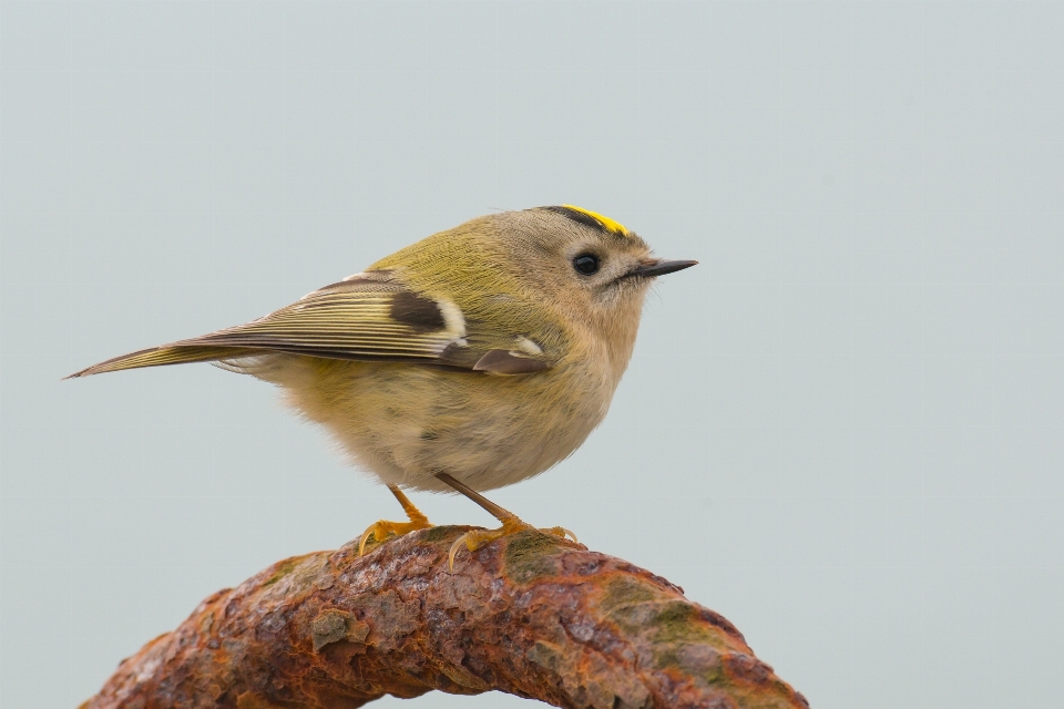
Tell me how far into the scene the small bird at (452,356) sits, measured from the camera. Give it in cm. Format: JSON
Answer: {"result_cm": 22}
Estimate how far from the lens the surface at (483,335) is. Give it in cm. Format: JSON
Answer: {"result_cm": 23}
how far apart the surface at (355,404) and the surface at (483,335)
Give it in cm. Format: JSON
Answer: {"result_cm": 2}
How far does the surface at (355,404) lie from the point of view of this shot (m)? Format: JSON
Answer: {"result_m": 0.22}
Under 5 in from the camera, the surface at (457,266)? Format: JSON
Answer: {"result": false}
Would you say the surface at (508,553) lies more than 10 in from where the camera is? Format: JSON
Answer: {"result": false}
